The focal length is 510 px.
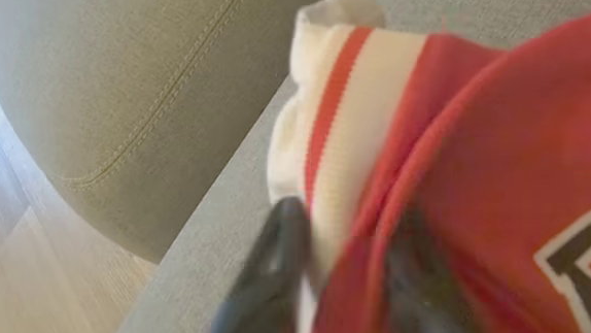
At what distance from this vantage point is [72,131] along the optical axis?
417 millimetres

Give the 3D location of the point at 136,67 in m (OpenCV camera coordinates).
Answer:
(-0.124, -0.078, 0.400)

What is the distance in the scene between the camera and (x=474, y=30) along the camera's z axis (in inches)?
7.76

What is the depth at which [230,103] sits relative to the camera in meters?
0.404

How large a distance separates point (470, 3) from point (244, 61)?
0.227 m

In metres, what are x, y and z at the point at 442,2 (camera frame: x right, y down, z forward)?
(0.063, -0.071, 0.211)

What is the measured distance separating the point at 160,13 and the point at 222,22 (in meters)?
0.051

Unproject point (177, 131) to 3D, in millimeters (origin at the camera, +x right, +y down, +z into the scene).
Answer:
(-92, -28, 403)

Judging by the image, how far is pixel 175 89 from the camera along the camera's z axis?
1.297ft

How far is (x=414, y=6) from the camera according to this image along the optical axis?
221 mm

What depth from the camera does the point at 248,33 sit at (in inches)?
15.52

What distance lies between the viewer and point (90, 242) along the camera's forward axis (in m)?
0.881

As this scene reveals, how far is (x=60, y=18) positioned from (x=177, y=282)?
31.5 centimetres

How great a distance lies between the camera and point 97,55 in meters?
0.417

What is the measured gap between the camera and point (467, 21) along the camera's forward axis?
200 millimetres
